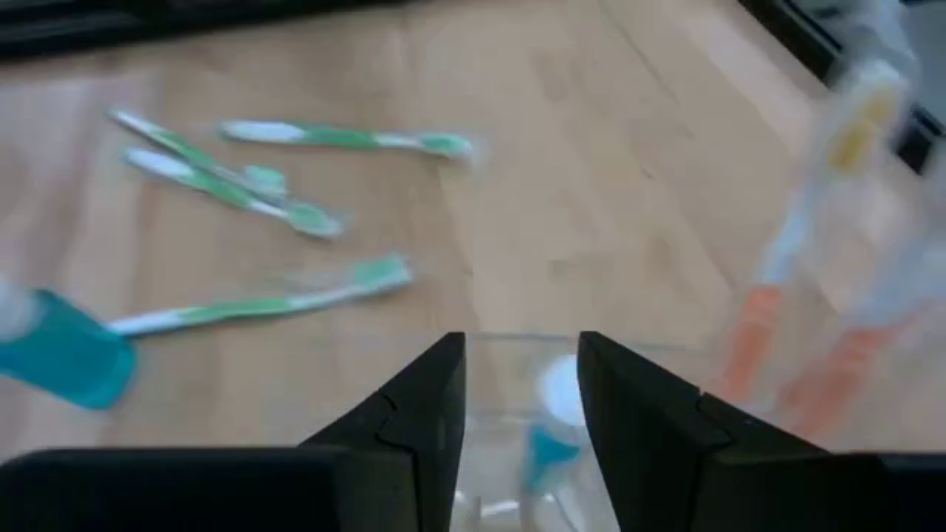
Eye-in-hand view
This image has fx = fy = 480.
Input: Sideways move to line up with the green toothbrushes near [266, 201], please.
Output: 145 millimeters left to line up with the green toothbrushes near [266, 201].
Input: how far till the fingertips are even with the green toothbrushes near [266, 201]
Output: I'd say 202 millimeters.
